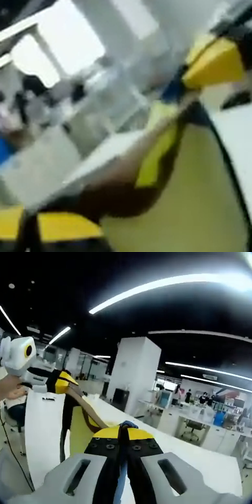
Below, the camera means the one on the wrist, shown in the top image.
Q: Not the pixel distance, the real one: how far is the spot at (81, 8) from the spot at (117, 4)? A rough figure will do.
A: Around 0.8 m.
Q: What depth would a depth sensor at the camera report for the spot at (187, 14)? A rough figure will do.
A: Roughly 4.9 m.
Q: The spot at (27, 41) and the spot at (81, 8): which of them is farther from the lens?
A: My answer is the spot at (27, 41).
Q: Is the spot at (117, 4) out past 6 m from the camera?
A: no
